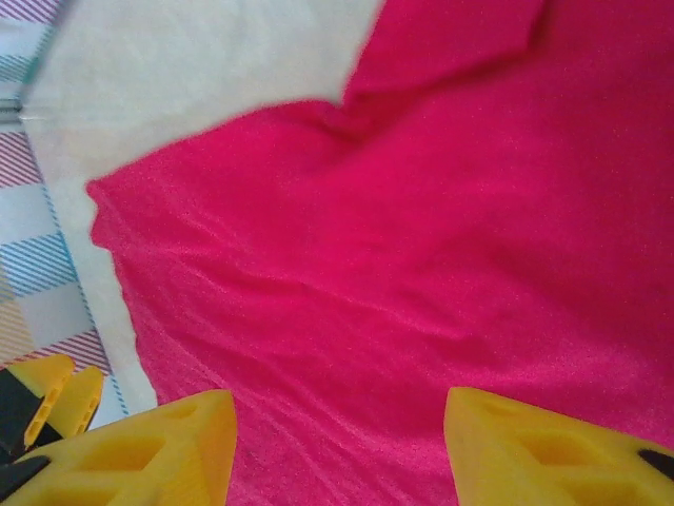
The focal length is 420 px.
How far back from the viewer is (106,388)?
713mm

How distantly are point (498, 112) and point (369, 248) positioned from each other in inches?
3.89

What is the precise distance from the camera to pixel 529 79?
0.161 m

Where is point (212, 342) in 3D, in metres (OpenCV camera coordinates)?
(-0.114, 0.083, 0.394)

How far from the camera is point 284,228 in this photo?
0.279 meters

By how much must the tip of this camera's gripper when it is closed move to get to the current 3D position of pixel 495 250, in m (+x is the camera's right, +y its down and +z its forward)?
(0.073, -0.037, 0.094)

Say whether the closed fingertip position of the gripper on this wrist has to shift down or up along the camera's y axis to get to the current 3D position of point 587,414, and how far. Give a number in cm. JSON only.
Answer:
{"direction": "down", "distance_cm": 3.4}

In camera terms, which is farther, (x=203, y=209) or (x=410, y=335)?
(x=203, y=209)

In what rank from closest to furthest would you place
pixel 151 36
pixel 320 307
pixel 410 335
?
pixel 410 335
pixel 320 307
pixel 151 36

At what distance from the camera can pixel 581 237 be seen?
0.162 meters

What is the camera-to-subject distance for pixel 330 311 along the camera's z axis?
27.2 centimetres

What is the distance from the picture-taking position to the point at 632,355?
163 millimetres

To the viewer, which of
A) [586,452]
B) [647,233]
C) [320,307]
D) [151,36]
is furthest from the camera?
[151,36]

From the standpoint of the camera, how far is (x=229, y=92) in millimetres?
287

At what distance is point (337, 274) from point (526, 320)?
11.3 cm

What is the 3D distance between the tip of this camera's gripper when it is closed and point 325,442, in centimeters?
24.6

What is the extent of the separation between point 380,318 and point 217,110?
7.50 inches

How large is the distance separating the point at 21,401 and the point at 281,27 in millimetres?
304

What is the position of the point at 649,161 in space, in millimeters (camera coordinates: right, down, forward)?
(111, -32, 143)

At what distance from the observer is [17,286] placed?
25.37 inches

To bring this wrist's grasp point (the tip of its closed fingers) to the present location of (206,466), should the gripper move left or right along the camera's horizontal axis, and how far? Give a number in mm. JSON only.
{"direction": "left", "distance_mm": 25}

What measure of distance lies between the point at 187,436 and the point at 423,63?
0.179 m

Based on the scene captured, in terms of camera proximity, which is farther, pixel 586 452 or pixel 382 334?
pixel 382 334

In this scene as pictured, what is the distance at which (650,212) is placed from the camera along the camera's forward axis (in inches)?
5.77

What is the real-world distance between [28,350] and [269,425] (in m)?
0.507

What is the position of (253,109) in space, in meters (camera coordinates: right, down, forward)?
(-0.053, -0.097, 0.276)
